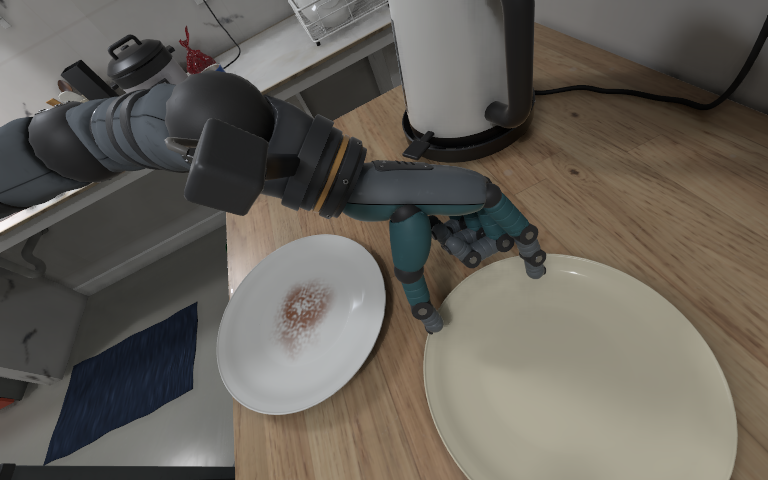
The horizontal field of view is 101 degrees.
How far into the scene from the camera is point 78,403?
1.587 m

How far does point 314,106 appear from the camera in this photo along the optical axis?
172.4 cm

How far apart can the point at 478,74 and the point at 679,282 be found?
0.267m

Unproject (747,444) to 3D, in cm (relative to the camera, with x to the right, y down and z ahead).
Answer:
(22.9, 12.9, 20.0)

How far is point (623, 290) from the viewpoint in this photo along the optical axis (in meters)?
0.257

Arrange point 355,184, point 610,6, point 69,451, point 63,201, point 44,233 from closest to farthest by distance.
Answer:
point 355,184, point 610,6, point 63,201, point 69,451, point 44,233

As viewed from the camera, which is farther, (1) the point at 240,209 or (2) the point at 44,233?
(2) the point at 44,233

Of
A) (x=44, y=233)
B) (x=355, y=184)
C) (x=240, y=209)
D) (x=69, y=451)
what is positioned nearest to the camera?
(x=240, y=209)

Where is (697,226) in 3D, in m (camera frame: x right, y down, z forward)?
(0.278, -0.012, 0.281)

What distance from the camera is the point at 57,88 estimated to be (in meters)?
1.312

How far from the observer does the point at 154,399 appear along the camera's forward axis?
4.776ft

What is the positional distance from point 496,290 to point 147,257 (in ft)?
7.763

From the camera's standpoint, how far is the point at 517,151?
39.7cm

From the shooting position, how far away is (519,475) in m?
0.217

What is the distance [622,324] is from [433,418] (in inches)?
6.52

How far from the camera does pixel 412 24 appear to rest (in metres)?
0.320

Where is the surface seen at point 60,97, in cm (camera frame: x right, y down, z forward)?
(-124.7, -54.9, 122.3)

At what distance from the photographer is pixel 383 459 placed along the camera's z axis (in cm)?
25.7

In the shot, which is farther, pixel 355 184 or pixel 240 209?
pixel 355 184

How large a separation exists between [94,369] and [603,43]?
2.425 m

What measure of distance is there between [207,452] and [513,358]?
57.61 inches

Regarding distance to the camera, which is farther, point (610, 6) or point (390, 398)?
point (610, 6)

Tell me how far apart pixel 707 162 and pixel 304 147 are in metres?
0.386
